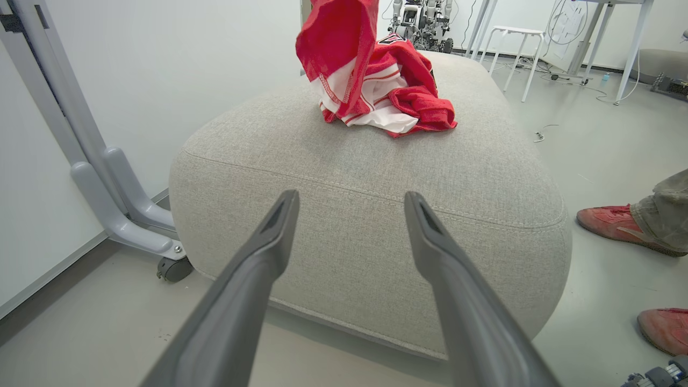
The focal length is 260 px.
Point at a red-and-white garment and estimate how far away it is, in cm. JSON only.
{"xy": [338, 49], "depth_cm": 30.8}
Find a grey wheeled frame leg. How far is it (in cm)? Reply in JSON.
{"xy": [118, 215], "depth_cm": 55.7}
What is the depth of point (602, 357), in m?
0.455
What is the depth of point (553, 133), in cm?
136.6
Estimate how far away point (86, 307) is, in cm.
48.4
